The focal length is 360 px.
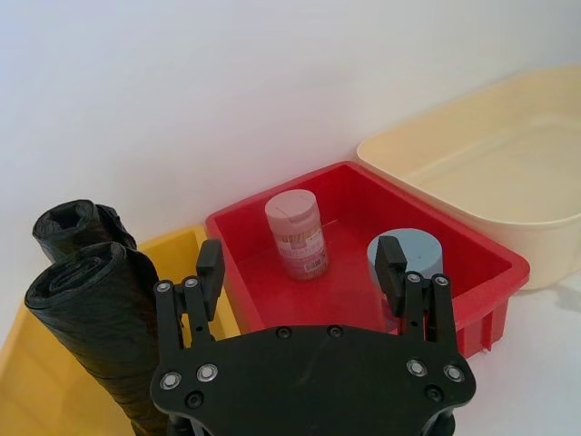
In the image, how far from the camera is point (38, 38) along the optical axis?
273mm

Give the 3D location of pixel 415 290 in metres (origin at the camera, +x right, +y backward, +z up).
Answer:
(0.052, -0.148, -0.030)

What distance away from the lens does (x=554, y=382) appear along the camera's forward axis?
238 mm

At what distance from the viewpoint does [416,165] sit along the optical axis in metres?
0.50

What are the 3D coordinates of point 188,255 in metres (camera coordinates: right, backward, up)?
(-0.107, -0.379, -0.039)

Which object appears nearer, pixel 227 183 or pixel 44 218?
pixel 44 218

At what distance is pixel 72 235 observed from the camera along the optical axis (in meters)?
0.22

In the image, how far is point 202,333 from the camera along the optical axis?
0.13 metres

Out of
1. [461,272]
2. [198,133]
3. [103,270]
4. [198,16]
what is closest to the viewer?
[103,270]

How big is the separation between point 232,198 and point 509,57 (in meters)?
0.44

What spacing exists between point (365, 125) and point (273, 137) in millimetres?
129

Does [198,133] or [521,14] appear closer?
[198,133]

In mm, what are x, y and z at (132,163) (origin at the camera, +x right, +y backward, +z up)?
(-148, -338, 52)

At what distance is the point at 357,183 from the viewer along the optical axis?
407 mm

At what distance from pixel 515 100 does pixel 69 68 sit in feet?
1.88

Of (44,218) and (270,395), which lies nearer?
(270,395)

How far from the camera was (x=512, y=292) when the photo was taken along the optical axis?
22.3cm

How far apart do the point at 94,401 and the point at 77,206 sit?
0.590ft

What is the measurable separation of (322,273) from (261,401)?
10.93 inches

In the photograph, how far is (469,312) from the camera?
0.21 m

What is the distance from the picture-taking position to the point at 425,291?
0.15 metres

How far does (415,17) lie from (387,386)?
0.44 metres

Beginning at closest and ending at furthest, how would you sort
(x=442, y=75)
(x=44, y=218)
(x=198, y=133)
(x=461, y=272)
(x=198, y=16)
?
(x=44, y=218) → (x=461, y=272) → (x=198, y=16) → (x=198, y=133) → (x=442, y=75)
